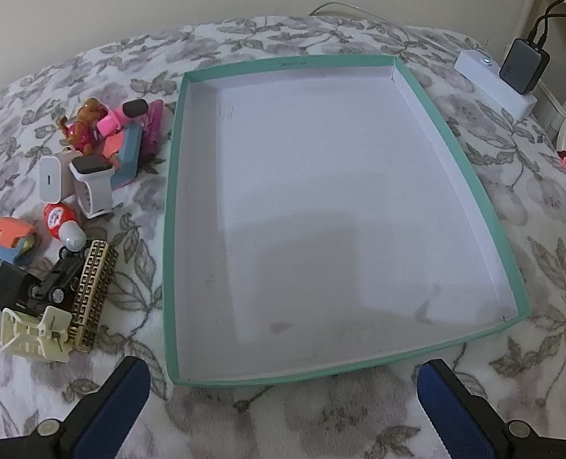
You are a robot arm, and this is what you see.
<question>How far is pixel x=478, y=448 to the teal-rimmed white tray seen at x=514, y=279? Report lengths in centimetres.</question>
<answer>About 16.7 centimetres.</answer>
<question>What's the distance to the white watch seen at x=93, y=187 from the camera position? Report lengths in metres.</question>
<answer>Close to 0.221 metres.</answer>
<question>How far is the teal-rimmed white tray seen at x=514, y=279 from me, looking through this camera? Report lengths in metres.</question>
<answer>That's 0.180 metres.</answer>
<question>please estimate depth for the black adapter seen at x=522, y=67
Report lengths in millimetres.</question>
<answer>Looks like 268 millimetres.</answer>
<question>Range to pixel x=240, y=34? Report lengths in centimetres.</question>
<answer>The camera is 39.9 centimetres from pixel x=240, y=34.</answer>
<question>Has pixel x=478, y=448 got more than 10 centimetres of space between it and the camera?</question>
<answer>No</answer>
